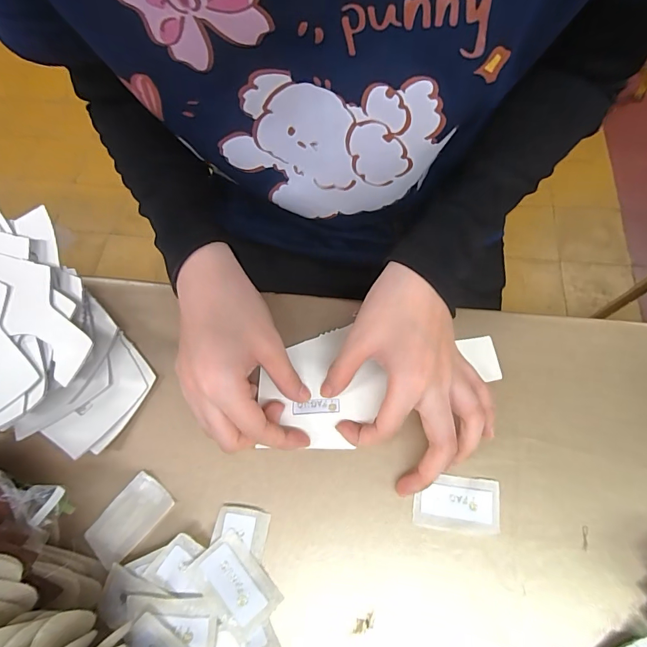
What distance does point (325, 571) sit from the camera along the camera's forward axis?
0.817ft

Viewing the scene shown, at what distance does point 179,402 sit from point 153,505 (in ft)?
0.240

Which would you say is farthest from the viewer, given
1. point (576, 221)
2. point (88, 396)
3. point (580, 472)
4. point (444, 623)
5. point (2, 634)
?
point (576, 221)

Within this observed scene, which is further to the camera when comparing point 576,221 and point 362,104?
point 576,221

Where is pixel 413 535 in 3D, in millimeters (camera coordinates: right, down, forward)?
(59, 140, 254)

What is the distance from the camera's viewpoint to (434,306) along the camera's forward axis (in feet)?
0.853

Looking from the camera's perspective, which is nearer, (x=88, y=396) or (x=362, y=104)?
(x=362, y=104)

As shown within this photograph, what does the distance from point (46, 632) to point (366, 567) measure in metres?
0.171

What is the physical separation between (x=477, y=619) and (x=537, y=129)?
0.324 m

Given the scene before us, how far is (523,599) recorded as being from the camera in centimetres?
23.4

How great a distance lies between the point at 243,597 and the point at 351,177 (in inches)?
11.31

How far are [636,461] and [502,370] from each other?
0.105 m

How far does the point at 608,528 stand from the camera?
245 millimetres

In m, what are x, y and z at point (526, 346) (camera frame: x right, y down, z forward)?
(0.157, 0.018, 0.304)

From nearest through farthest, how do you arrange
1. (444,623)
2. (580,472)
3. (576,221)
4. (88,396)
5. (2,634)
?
(2,634) → (444,623) → (580,472) → (88,396) → (576,221)

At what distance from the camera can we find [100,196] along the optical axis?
1.485 meters

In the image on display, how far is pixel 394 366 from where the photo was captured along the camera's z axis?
0.842ft

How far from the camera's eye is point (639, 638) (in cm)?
21.3

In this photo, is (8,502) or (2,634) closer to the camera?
(2,634)

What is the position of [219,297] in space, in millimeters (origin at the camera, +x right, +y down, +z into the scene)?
(-66, -16, 257)

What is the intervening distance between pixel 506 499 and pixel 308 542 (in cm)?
13.6

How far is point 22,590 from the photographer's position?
199 millimetres

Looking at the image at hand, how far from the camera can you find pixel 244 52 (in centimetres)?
23.7
